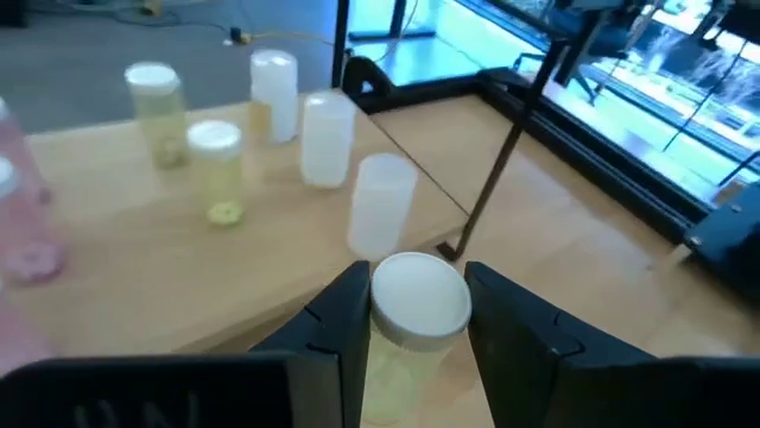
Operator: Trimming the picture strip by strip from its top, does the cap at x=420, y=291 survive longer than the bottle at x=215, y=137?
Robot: yes
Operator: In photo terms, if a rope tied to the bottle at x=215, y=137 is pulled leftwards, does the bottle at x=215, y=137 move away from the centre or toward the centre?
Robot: away from the centre
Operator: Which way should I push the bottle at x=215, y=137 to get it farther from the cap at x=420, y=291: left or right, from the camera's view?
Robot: left
